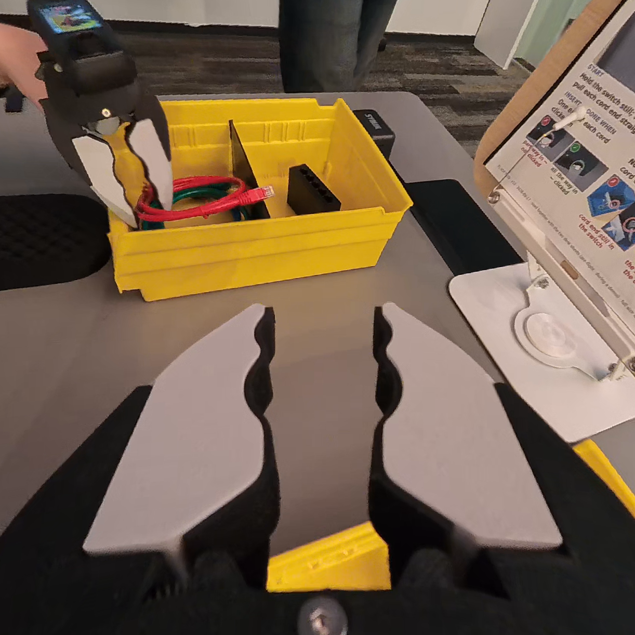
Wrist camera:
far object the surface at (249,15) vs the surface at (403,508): the surface at (249,15)
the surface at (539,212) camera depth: 14.6 inches
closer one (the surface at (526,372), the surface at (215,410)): the surface at (215,410)
